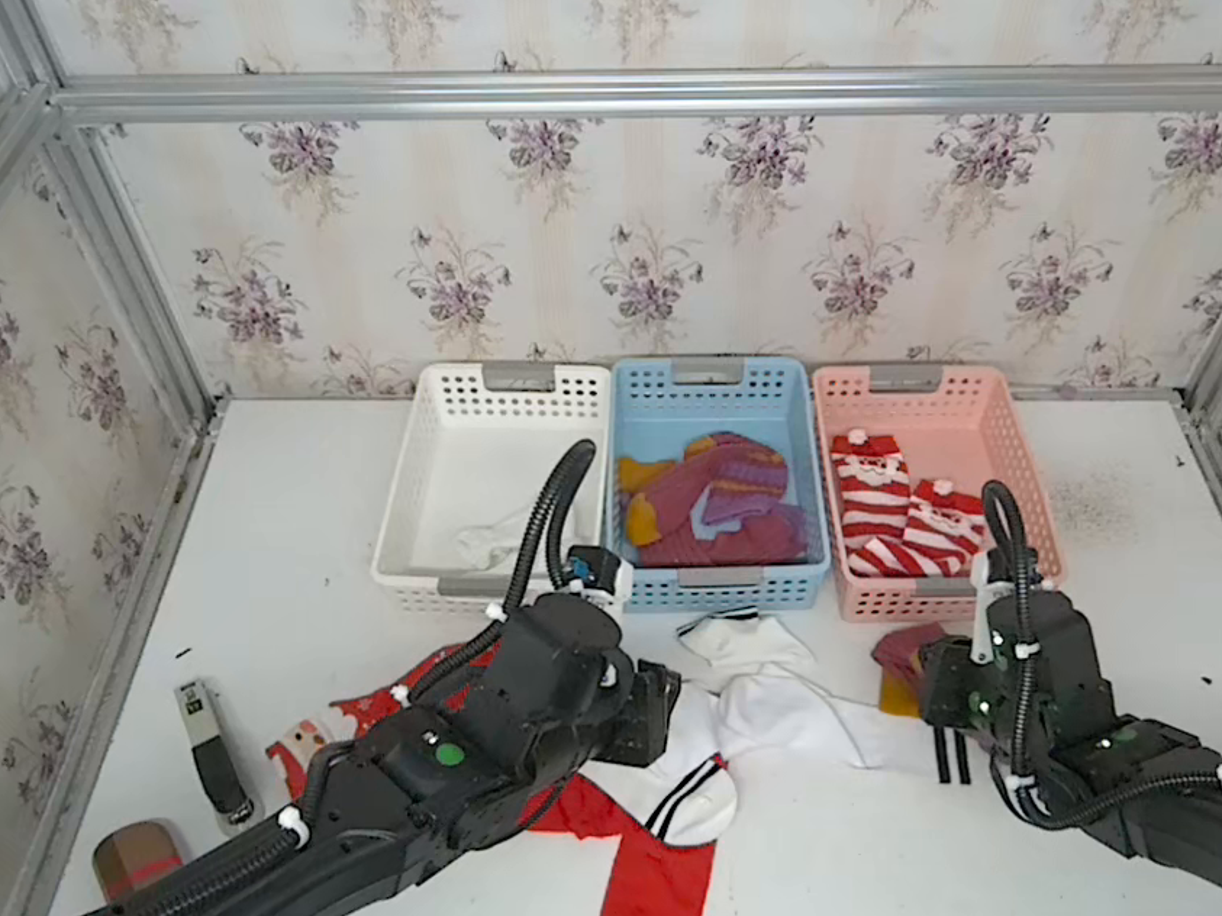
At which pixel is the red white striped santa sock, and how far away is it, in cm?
(874, 467), 113.0 cm
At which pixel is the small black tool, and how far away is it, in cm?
(197, 712), 92.1 cm
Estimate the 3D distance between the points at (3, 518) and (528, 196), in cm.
56.0
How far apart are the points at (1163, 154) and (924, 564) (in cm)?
47.2
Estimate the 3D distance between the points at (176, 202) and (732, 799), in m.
0.80
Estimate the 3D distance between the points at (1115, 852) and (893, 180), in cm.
69.2
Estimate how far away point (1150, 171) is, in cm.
106.5
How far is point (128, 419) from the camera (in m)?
1.13
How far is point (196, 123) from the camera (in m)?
1.00
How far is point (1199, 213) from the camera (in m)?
1.09
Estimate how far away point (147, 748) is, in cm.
93.7
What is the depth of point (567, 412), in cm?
117.5
